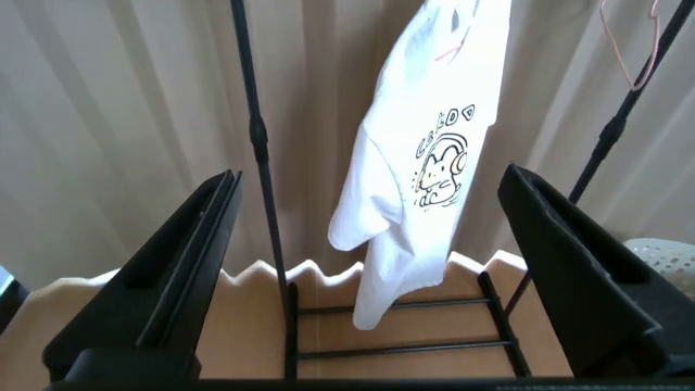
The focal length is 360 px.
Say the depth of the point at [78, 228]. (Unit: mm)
The point at [78, 228] is at a depth of 1181 mm.
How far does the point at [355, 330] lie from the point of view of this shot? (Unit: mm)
In this image, the depth of the point at [355, 330] is roughly 1266 mm.
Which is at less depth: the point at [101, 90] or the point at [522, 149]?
Looking at the point at [101, 90] and the point at [522, 149], what sits nearer the lens is the point at [101, 90].
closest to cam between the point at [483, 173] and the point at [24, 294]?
The nearer to the camera, of the point at [483, 173] and the point at [24, 294], is the point at [483, 173].
